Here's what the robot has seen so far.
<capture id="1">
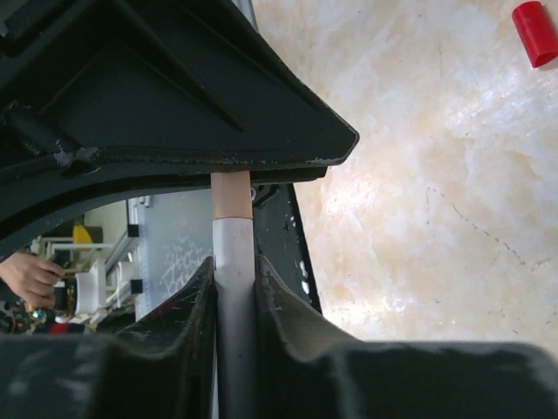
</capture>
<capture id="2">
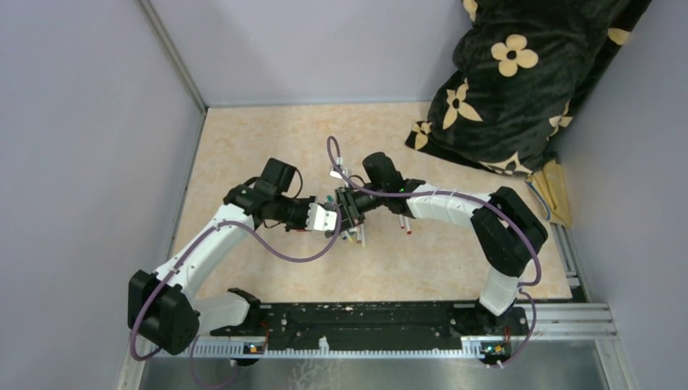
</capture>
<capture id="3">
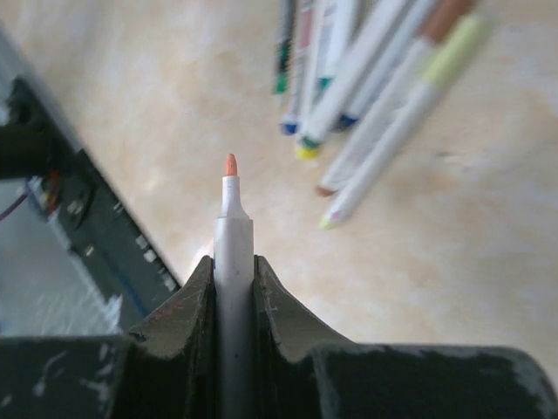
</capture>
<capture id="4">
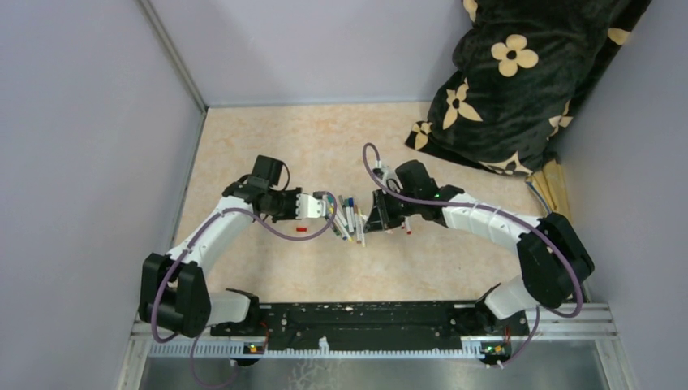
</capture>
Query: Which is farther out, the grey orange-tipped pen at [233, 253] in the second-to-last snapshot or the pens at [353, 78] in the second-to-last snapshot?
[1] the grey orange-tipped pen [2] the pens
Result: 2
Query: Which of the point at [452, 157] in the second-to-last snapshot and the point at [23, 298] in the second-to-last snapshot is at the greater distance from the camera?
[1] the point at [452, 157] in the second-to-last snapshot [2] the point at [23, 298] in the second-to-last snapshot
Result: 2
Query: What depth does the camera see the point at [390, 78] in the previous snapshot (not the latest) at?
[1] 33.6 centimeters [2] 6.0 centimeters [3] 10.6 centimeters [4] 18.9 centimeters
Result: 4
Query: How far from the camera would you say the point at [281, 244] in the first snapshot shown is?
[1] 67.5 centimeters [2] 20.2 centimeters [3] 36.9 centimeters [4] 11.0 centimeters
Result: 3
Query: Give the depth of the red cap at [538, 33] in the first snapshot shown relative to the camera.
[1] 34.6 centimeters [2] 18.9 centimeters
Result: 2
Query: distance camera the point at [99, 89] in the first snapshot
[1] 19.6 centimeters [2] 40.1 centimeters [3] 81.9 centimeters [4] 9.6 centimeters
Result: 4
